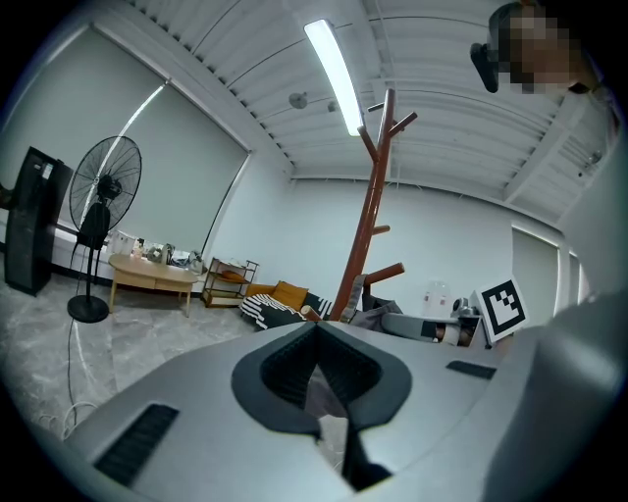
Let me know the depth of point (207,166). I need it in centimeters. 168.3 centimeters
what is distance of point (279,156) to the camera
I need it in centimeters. 243.3 centimeters
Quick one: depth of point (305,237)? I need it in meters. 2.487 meters
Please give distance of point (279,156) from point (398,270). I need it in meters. 2.958 meters
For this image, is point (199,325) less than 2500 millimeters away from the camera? yes
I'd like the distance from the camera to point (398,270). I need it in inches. 8.4 inches
